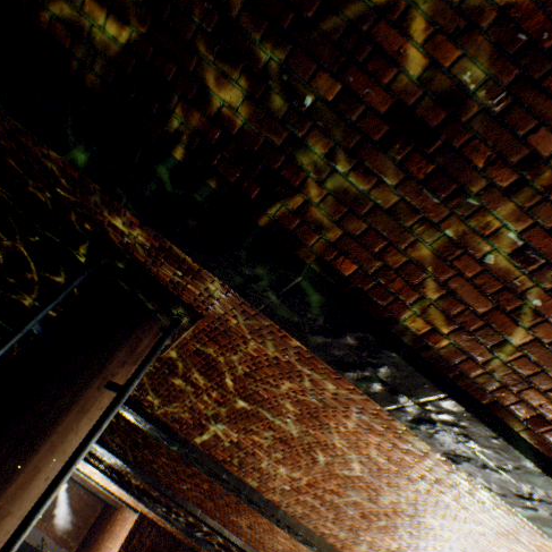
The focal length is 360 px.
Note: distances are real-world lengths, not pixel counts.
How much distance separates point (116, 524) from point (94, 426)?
859 inches

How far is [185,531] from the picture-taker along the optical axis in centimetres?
1433

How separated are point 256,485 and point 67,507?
82.2ft

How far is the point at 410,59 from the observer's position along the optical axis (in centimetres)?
166

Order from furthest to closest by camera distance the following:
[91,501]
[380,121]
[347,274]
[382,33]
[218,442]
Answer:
[91,501]
[218,442]
[347,274]
[380,121]
[382,33]

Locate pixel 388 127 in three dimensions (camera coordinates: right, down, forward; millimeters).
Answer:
(558, -753, 1849)

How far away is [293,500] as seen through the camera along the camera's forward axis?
6420 mm

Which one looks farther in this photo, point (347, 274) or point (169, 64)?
point (347, 274)

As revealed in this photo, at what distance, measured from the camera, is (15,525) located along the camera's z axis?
283cm

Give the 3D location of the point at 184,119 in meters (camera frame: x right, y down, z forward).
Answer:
(-0.55, -0.93, 2.06)

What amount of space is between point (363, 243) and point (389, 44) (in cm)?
103

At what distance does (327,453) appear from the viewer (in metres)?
5.17

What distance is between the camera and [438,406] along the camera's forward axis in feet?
8.75

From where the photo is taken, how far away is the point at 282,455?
5.72 metres

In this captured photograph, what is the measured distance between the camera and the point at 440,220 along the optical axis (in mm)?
2055

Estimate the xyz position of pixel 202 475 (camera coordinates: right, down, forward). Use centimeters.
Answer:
(-184, 486, 904)

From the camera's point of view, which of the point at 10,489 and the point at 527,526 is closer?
the point at 10,489

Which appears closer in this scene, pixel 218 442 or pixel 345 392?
pixel 345 392

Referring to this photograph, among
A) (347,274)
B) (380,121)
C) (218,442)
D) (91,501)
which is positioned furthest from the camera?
(91,501)

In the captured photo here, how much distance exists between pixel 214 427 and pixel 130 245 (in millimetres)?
3665

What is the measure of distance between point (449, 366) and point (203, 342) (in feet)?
9.09

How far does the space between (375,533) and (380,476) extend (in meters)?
2.02

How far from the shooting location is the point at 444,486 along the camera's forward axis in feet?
13.7
